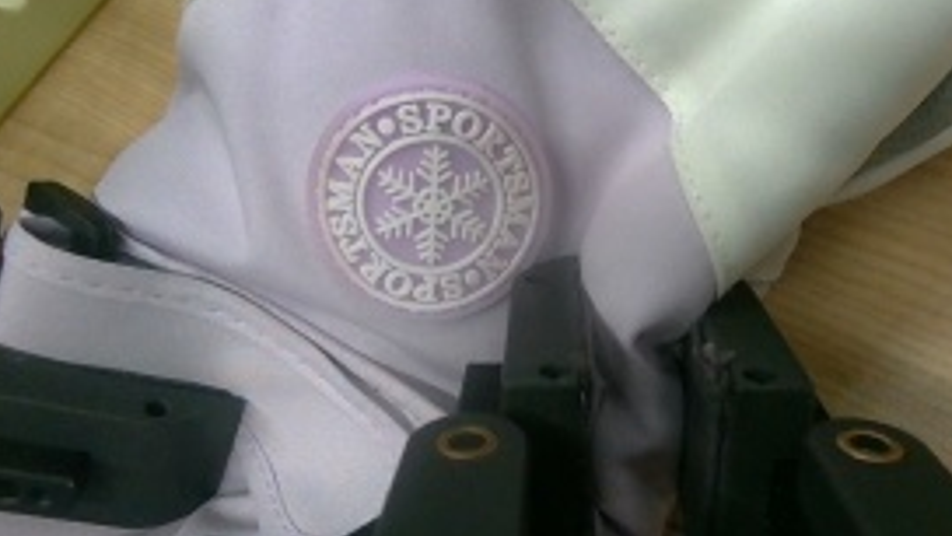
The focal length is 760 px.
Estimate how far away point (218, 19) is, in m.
0.085
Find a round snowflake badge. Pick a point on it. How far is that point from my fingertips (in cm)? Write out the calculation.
Where the fingertips would meet: at (608, 334), depth ~ 11.2 cm
Round snowflake badge: at (432, 197), depth ~ 8.9 cm
Ahead = object depth - fingertip depth = 8.9 - 11.2 = -2.3 cm
Right of the fingertips ~ -2.2 cm
Down from the fingertips ~ -1.7 cm
Total distance = sqrt(ahead**2 + right**2 + down**2) = sqrt((-2.3)**2 + (-2.2)**2 + (-1.7)**2) = 3.6 cm
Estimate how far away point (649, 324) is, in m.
0.091
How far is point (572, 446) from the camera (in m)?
0.074
